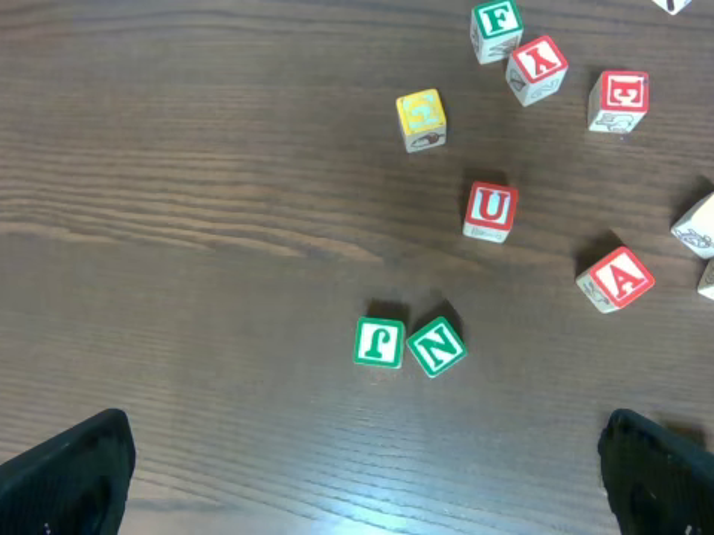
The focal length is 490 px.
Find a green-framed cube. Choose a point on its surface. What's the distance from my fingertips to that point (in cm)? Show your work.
Where the fingertips would meet: at (356, 439), depth: about 9.5 cm
Green-framed cube: at (505, 28), depth: about 34.6 cm
Forward = object depth - fingertip depth = 34.6 - 9.5 = 25.1 cm
Right of the fingertips: about 10.4 cm
Down from the fingertips: about -20.6 cm
Straight-line distance = sqrt(forward^2 + right^2 + down^2) = sqrt(25.1^2 + 10.4^2 + (-20.6)^2) = 34.1 cm
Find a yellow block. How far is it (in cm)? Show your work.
Pixel: (420, 104)
Edge pixels: (401, 117), (441, 106)
Size in the image = sqrt((441 - 401)^2 + (117 - 106)^2) = 41 px
Actual size: about 2.9 cm
Distance = focal length * actual size / size in the image = 490 * 2.9 / 41 = 34.7 cm
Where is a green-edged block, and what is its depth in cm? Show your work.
Pixel: (436, 344)
Edge pixels: (423, 327), (450, 366)
Size in the image = sqrt((450 - 423)^2 + (366 - 327)^2) = 47 px
Actual size: about 3.0 cm
Distance = focal length * actual size / size in the image = 490 * 3.0 / 47 = 31.3 cm
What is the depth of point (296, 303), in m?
0.36
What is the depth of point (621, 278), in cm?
29.9
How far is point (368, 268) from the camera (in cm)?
35.6
